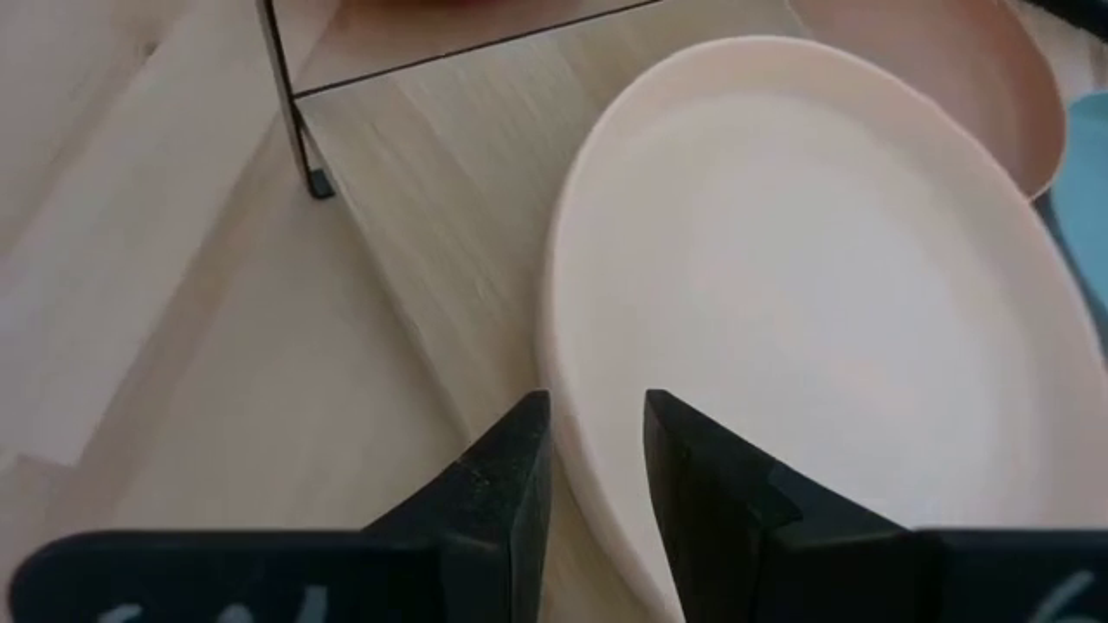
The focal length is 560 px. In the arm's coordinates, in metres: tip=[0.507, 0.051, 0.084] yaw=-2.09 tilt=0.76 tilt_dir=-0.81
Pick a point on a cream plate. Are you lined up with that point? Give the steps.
Cream plate: pixel (852, 224)
Going straight down, the gripper lands at: (514, 457)
Gap right in the image ≈ 0.096 m
Gap up in the image ≈ 0.070 m
Image right, in the arm's axes = (cos(yaw), sin(yaw)) = (cos(-2.09), sin(-2.09)) = (-0.496, -0.868)
Image up, in the arm's axes = (-sin(yaw), cos(yaw)) = (0.868, -0.496)
Move = gap right * image right + gap up * image up = 0.096 * (-0.496, -0.868) + 0.070 * (0.868, -0.496) = (0.013, -0.118) m
New position = tip + move = (0.507, 0.051) + (0.013, -0.118) = (0.520, -0.067) m
Length of the move = sqrt(0.013^2 + (-0.118)^2) = 0.119 m
Lined up (within 0.02 m)? 0.119 >= 0.02, so no
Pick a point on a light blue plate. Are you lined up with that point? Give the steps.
Light blue plate: pixel (1079, 192)
Going straight down, the gripper lands at: (514, 457)
Gap right in the image ≈ 0.298 m
Gap up in the image ≈ 0.145 m
Image right, in the arm's axes = (cos(yaw), sin(yaw)) = (cos(-2.09), sin(-2.09)) = (-0.496, -0.868)
Image up, in the arm's axes = (-sin(yaw), cos(yaw)) = (0.868, -0.496)
Move = gap right * image right + gap up * image up = 0.298 * (-0.496, -0.868) + 0.145 * (0.868, -0.496) = (-0.022, -0.331) m
New position = tip + move = (0.507, 0.051) + (-0.022, -0.331) = (0.485, -0.280) m
Length of the move = sqrt((-0.022)^2 + (-0.331)^2) = 0.332 m
Lined up (within 0.02 m)? 0.332 >= 0.02, so no
